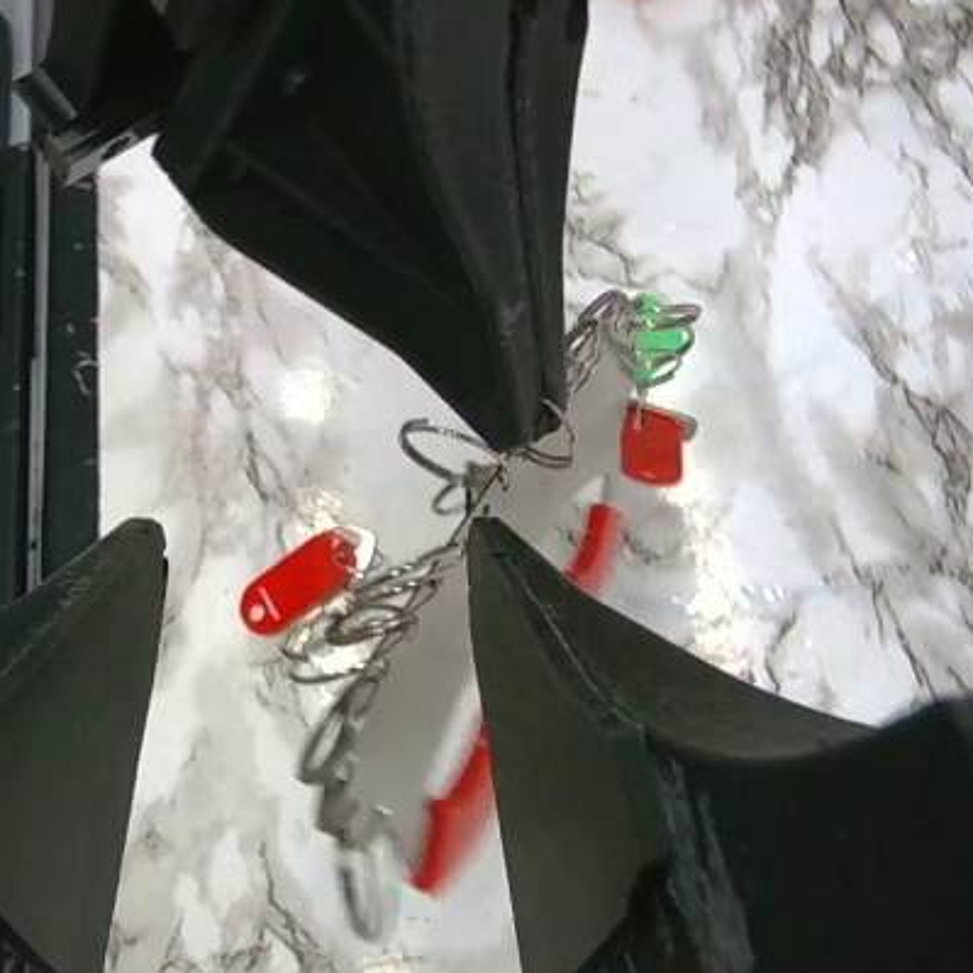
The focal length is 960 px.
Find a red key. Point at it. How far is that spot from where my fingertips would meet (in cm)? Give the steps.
Where the fingertips would meet: at (311, 541), depth ~ 14.9 cm
Red key: at (320, 569), depth ~ 34.7 cm
Forward = object depth - fingertip depth = 34.7 - 14.9 = 19.8 cm
Right of the fingertips ~ -0.5 cm
Down from the fingertips ~ 3.6 cm
Straight-line distance = sqrt(forward**2 + right**2 + down**2) = sqrt(19.8**2 + (-0.5)**2 + 3.6**2) = 20.1 cm
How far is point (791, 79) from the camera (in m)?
0.37
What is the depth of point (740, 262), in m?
0.35
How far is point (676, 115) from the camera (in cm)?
37.9
